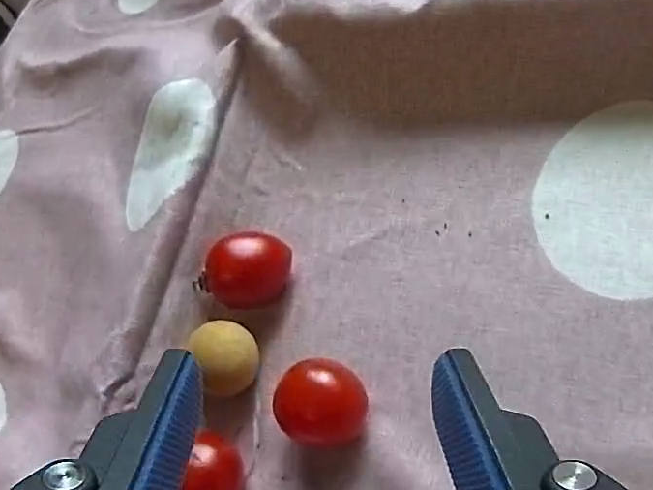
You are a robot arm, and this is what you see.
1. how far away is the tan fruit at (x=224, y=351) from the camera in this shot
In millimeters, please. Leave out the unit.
194
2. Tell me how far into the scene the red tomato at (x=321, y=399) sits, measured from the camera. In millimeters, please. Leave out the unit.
167
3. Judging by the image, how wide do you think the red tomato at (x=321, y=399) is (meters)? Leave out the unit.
0.028
